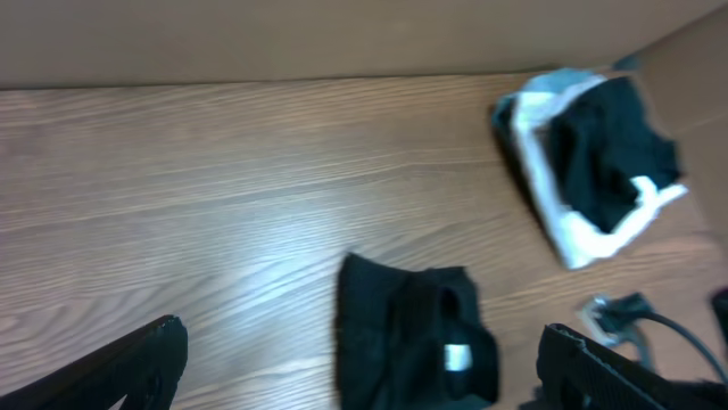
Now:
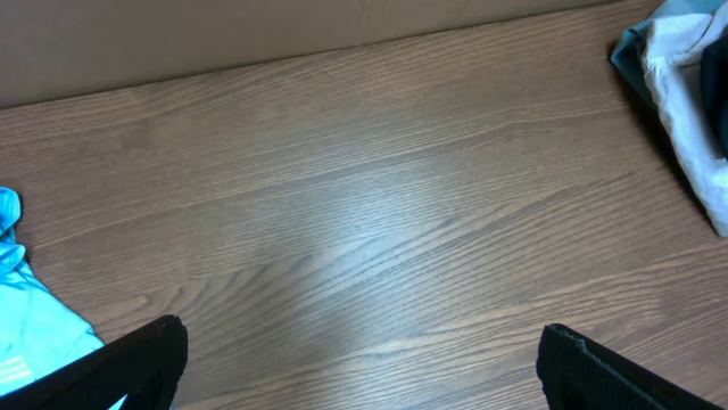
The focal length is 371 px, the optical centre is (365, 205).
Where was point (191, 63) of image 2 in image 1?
[101, 75]
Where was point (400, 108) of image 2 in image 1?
[312, 142]
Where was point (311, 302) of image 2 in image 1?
[211, 322]
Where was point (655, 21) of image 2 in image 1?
[521, 94]
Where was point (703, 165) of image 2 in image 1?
[554, 210]
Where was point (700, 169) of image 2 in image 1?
[552, 213]
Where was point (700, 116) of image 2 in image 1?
[550, 172]
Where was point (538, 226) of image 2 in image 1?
[428, 255]
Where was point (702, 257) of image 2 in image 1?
[553, 286]
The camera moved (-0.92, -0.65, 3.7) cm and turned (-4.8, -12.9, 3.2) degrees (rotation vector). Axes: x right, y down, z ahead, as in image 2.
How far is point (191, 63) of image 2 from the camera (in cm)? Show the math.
Same point in image 1: (101, 75)
Lens distortion: small
With the camera's turn undone = (101, 75) rotated by (4.8, 12.9, -3.2) degrees = (199, 69)
Parallax in x = 199 - 191 = 8 px, too small to triangulate
Estimated depth ≈ 44.5 cm
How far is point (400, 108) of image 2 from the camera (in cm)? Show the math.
Same point in image 1: (312, 142)
Lens distortion: small
With the camera's turn undone = (312, 142) rotated by (4.8, 12.9, -3.2) degrees = (391, 111)
Parallax in x = 391 - 400 = -9 px, too small to triangulate
Estimated depth ≈ 48.6 cm
